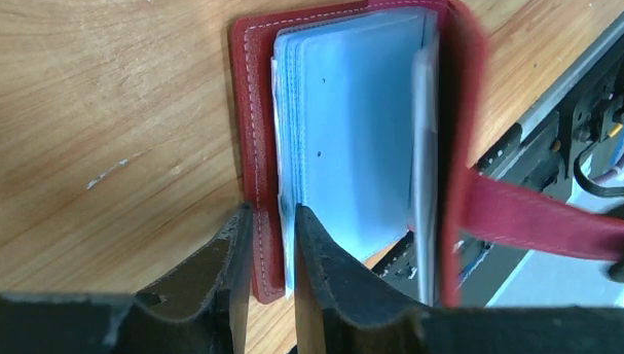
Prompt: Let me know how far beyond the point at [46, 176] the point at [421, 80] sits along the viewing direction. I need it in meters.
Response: 0.055 meters

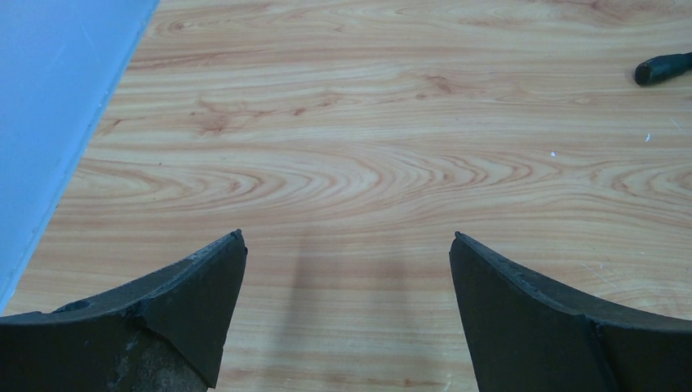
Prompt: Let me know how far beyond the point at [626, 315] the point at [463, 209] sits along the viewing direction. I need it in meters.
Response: 0.155 meters

